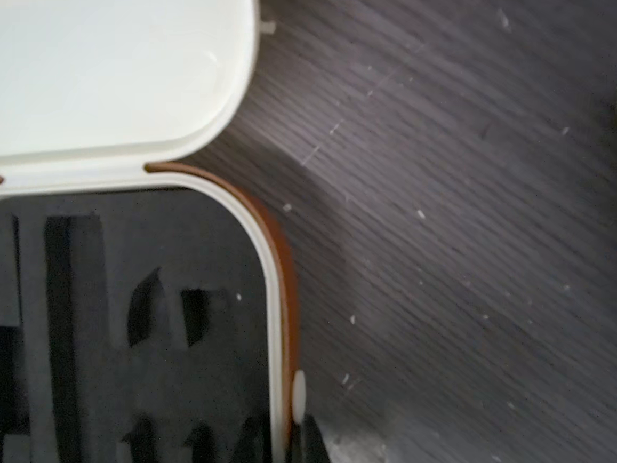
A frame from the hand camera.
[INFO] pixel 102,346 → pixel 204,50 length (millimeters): 76
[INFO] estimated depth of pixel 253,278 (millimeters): 86
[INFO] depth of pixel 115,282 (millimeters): 89
